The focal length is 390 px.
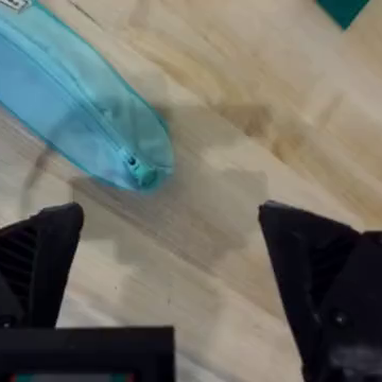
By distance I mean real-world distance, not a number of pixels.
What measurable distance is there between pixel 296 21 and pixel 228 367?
14.20 inches

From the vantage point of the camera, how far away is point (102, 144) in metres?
0.266

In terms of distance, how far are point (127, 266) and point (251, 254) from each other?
0.127 metres

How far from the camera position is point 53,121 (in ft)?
0.941

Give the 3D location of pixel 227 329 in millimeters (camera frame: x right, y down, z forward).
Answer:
(38, 147, 417)

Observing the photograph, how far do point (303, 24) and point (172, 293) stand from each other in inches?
11.50

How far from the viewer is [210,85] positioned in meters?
0.365

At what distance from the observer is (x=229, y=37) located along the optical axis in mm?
360

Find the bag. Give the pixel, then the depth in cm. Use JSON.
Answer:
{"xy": [36, 86], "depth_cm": 26.6}

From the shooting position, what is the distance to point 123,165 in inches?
10.64

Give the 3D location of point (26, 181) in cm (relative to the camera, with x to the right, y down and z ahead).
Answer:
(-15.1, -0.8, 34.6)

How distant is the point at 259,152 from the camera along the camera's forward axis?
388 millimetres

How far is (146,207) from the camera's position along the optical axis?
374mm

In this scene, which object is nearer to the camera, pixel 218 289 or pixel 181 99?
pixel 181 99

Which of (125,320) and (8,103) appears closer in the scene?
(8,103)

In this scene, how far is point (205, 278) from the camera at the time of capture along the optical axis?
15.80 inches

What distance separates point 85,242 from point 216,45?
0.222 m
